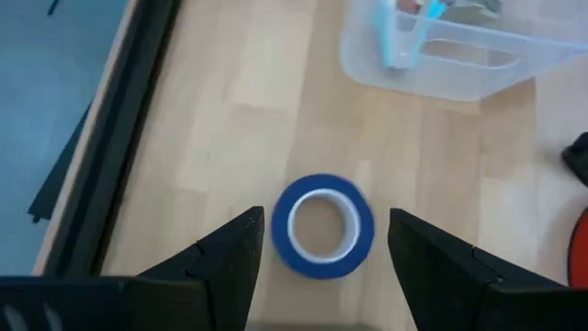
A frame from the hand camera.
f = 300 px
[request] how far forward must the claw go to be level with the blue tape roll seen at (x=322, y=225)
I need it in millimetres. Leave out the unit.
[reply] 72
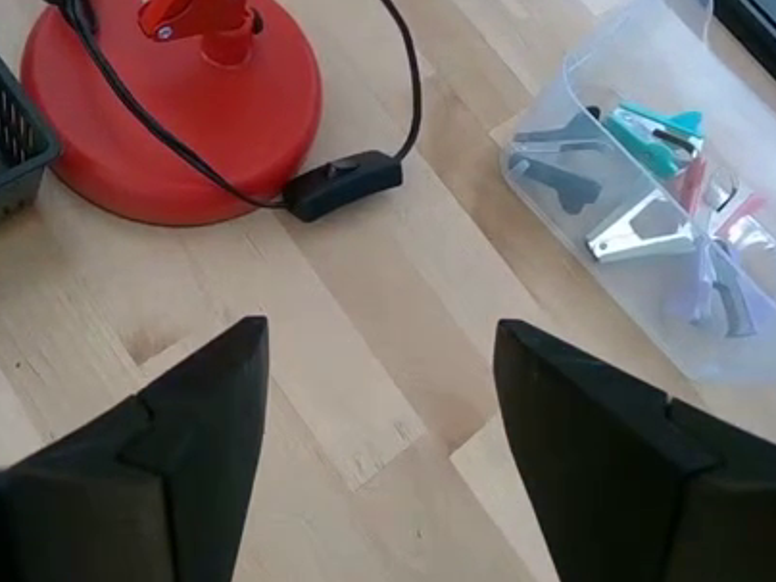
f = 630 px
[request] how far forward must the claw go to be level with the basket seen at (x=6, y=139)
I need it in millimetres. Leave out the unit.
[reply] 183
